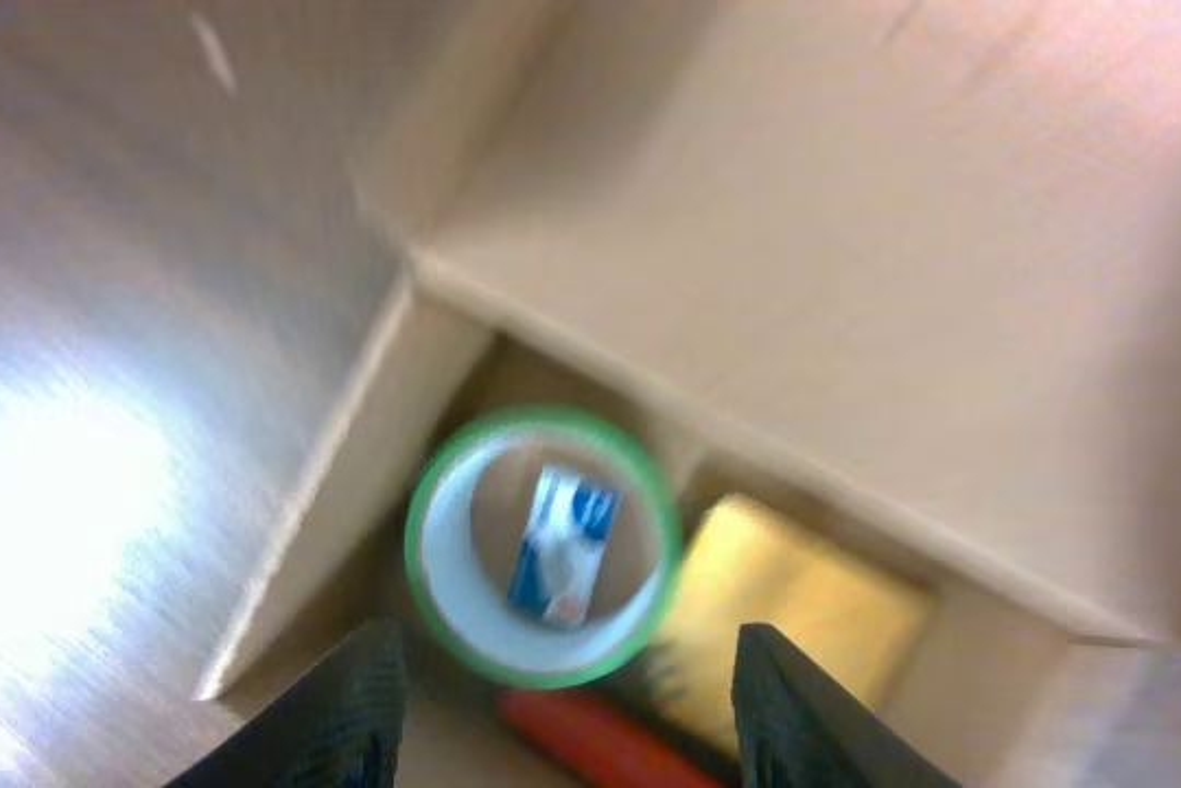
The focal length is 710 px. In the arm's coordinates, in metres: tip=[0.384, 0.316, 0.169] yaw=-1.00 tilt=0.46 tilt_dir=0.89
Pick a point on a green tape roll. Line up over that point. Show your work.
Green tape roll: at (536, 657)
Spot straight below the gripper: (643, 489)
Error right in the picture: about -0.032 m
Error up in the picture: about -0.052 m
Picture right, in the arm's axes = (cos(yaw), sin(yaw)) = (cos(-1.00), sin(-1.00)) = (0.540, -0.841)
Picture up, in the arm's axes = (-sin(yaw), cos(yaw)) = (0.841, 0.540)
Move = error right * picture right + error up * picture up = -0.032 * (0.540, -0.841) + (-0.052) * (0.841, 0.540) = (-0.061, -0.001) m
Goal = tip + move = (0.384, 0.316) + (-0.061, -0.001) = (0.323, 0.315) m
Length of the move = sqrt((-0.061)^2 + (-0.001)^2) = 0.061 m
Lined up before the move (within 0.02 m)? 0.061 >= 0.02, so no
